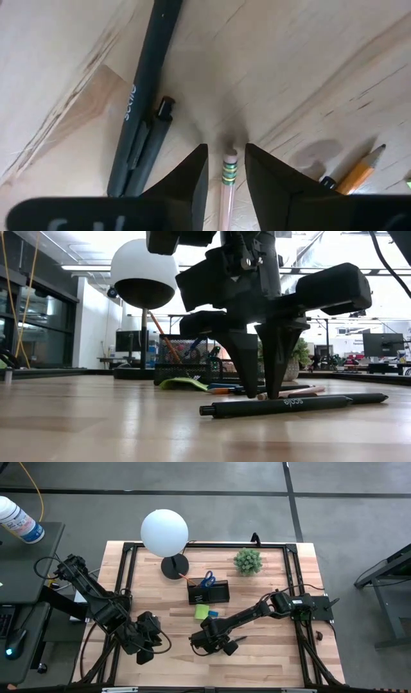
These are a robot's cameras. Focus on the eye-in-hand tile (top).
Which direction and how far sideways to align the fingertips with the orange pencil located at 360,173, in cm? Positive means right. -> 7.1
